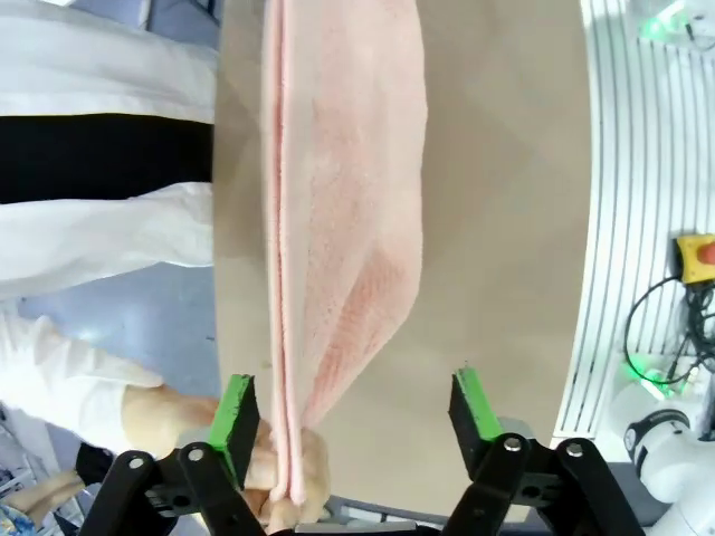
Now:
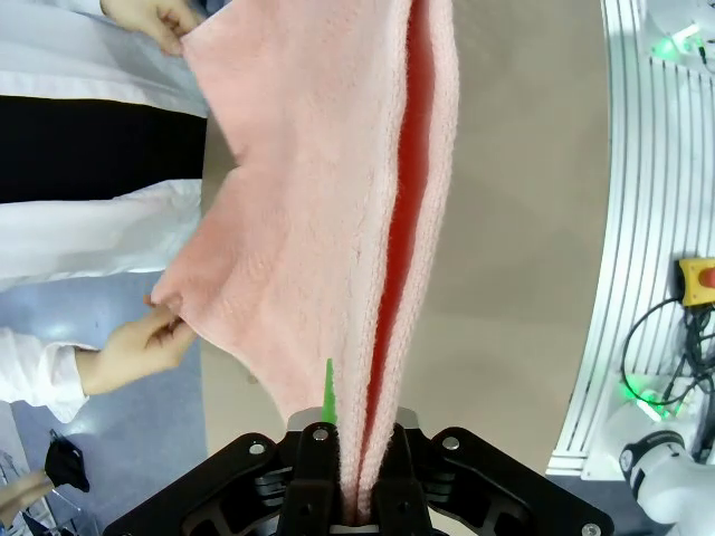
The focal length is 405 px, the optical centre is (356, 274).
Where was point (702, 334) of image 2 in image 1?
[705, 312]
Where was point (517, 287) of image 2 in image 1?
[508, 268]
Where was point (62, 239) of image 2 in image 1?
[83, 238]
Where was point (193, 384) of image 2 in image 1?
[219, 380]
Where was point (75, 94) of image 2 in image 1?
[88, 109]
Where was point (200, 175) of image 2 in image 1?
[210, 179]
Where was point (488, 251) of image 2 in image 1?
[478, 234]
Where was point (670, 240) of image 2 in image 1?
[667, 219]
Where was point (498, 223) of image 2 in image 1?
[486, 207]
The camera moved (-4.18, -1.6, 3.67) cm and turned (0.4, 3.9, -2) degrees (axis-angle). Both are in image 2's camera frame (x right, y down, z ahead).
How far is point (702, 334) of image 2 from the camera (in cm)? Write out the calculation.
In image 1: (705, 312)
Lens distortion: too large to triangulate
Estimated depth: about 56.8 cm
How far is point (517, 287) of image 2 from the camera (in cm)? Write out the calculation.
In image 1: (508, 268)
Lens distortion: too large to triangulate
Estimated depth: about 51.7 cm
